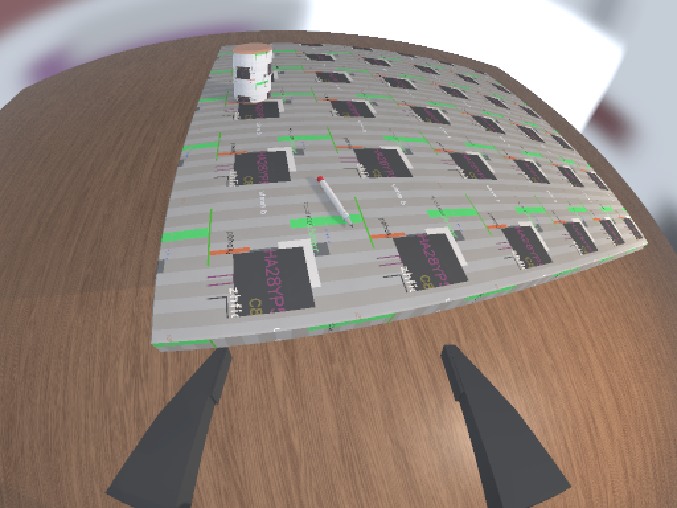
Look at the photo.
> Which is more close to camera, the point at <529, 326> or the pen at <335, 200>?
The pen at <335, 200>
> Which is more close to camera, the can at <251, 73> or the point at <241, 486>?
The can at <251, 73>
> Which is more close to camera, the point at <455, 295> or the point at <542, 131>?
The point at <455, 295>
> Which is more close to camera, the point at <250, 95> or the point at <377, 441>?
The point at <250, 95>
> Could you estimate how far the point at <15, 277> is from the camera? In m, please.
0.783 meters
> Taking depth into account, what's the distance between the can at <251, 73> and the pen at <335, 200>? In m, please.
0.312 meters
